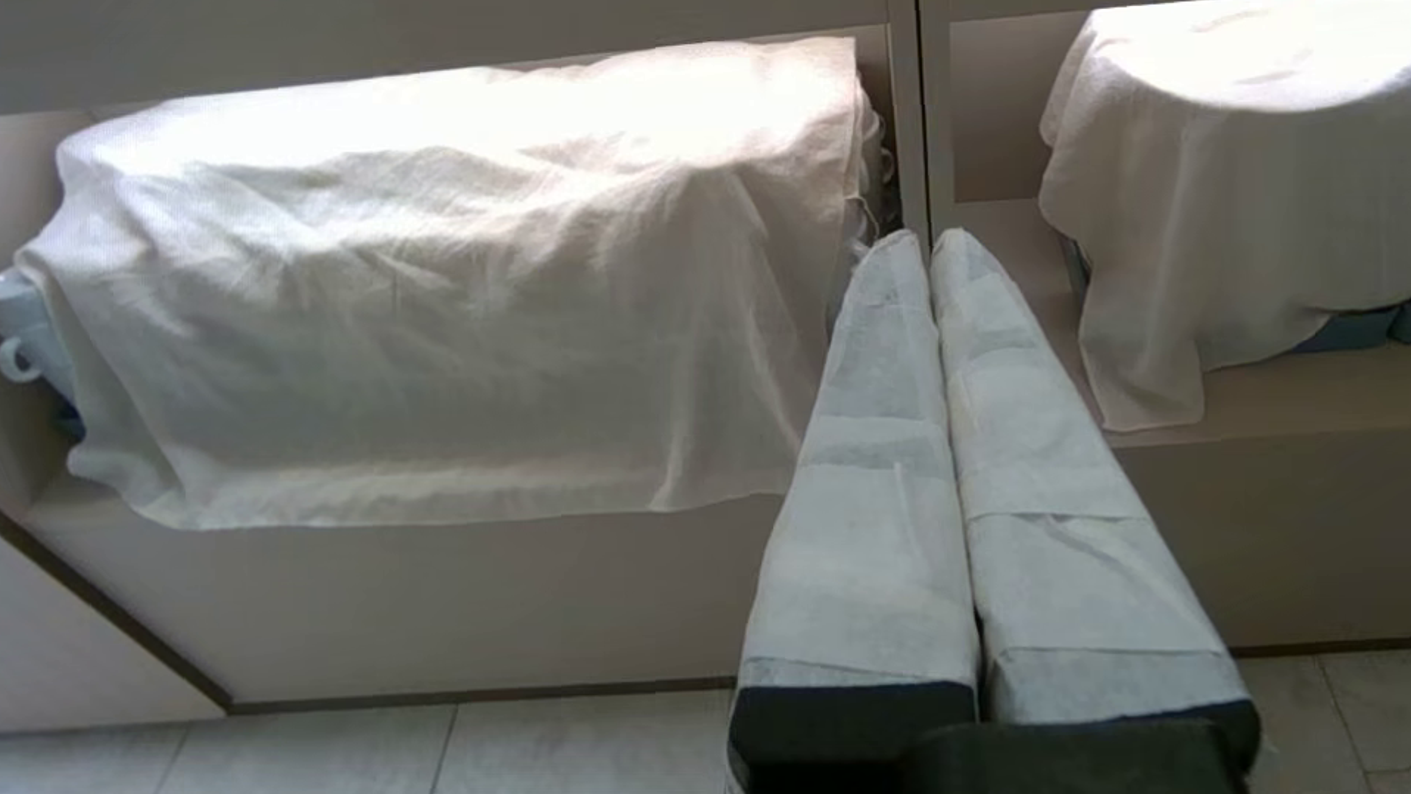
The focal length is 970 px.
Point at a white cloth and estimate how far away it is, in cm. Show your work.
Position in the image: (441, 292)
Endpoints: (65, 343), (838, 261)
Size in the image = sqrt((838 - 65)^2 + (343 - 261)^2) = 777 px
Physical size: about 66.8 cm
Distance from the camera = focal length * physical size / size in the image = 970 * 66.8 / 777 = 83.4 cm
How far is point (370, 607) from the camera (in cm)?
95.3
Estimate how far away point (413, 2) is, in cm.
51.2
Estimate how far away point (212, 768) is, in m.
1.090
